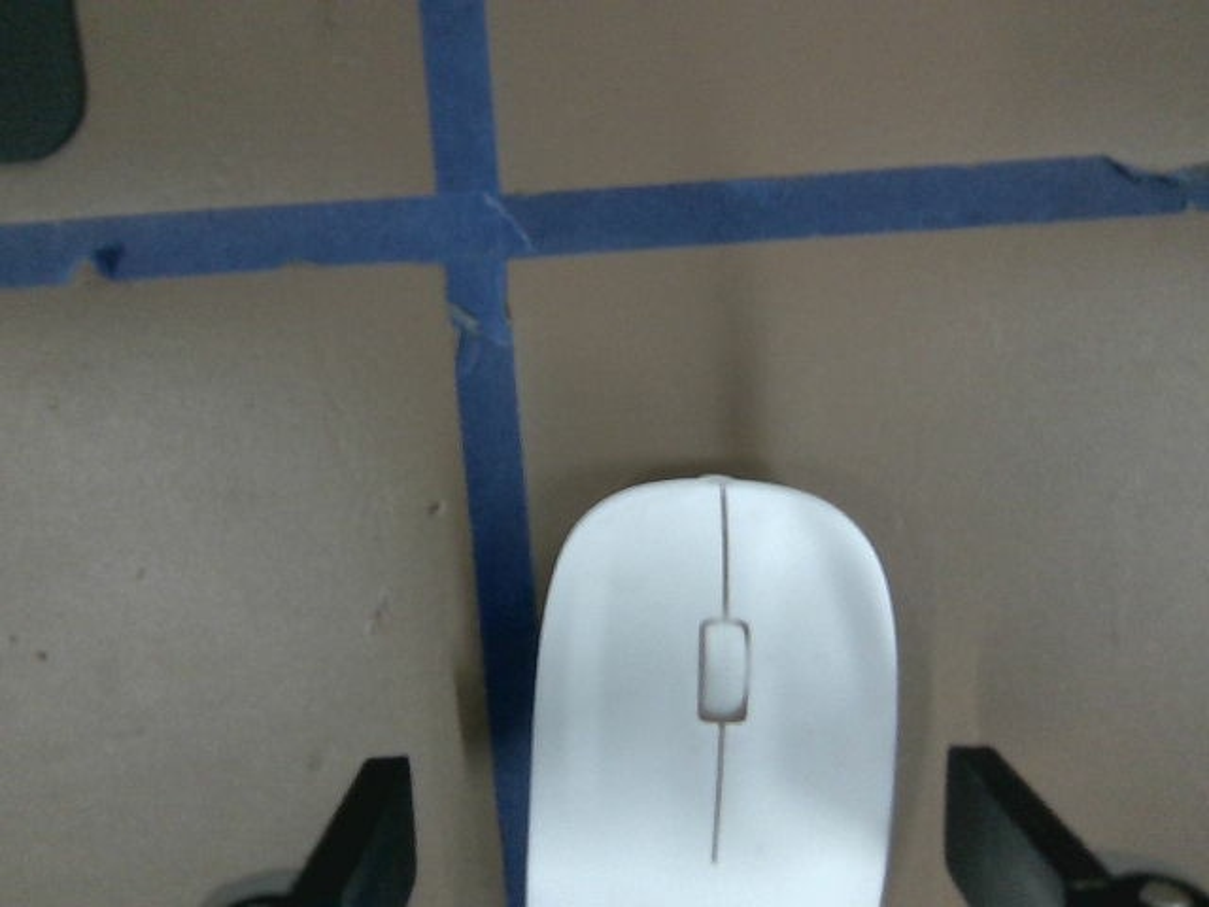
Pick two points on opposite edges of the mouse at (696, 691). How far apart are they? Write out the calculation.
Actual size ≈ 5.9 cm
Endpoints: (535, 691), (896, 691)
Size in the image = 896 - 535 = 361 px
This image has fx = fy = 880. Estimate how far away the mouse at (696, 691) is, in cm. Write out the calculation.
Depth = focal length * actual size / size in the image = 880 * 5.9 / 361 = 14.4 cm
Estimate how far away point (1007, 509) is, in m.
0.15
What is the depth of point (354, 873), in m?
0.11
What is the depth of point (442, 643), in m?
0.16
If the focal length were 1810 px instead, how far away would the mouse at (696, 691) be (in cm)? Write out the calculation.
Depth = focal length * actual size / size in the image = 1810 * 5.9 / 361 = 29.6 cm
